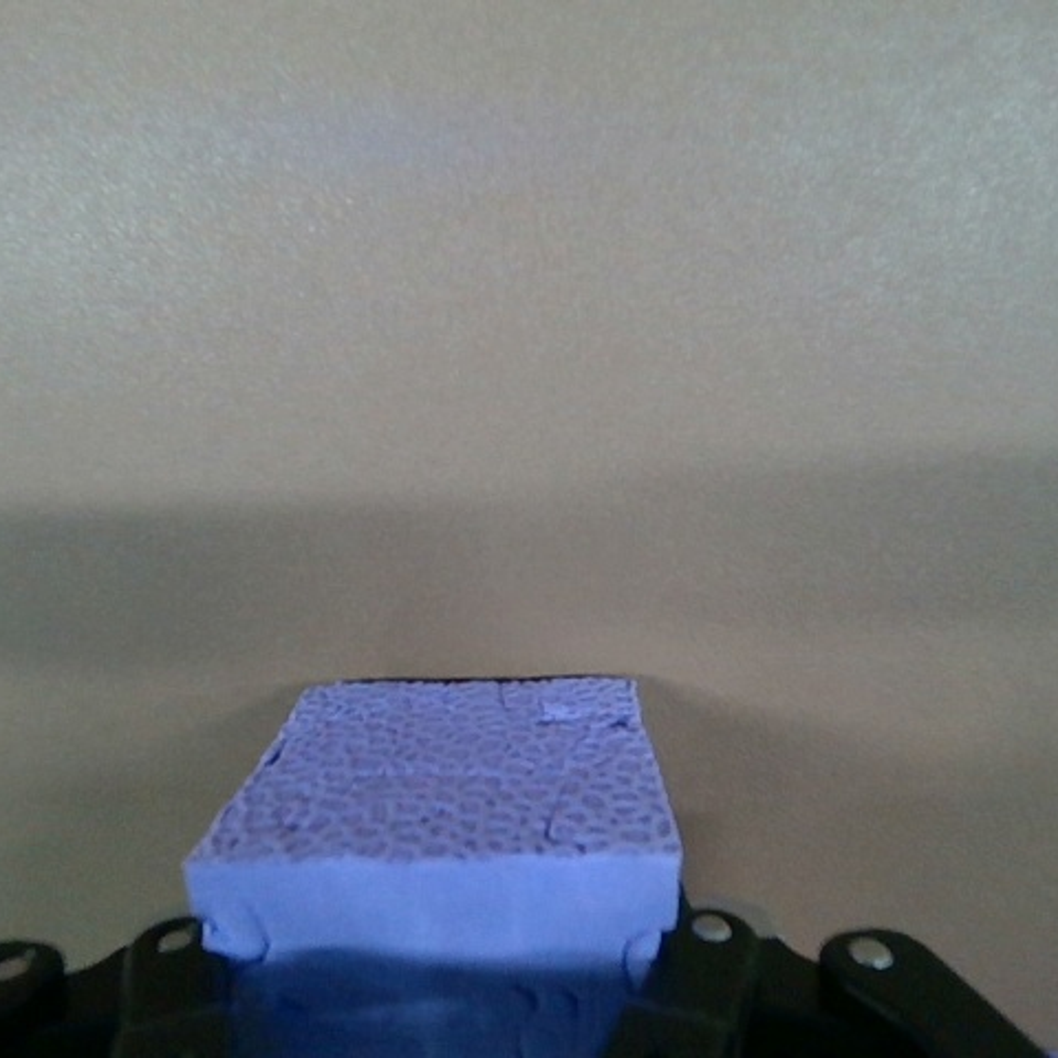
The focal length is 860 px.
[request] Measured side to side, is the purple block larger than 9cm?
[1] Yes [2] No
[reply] 2
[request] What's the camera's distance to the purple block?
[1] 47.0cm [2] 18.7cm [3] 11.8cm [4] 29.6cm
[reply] 3
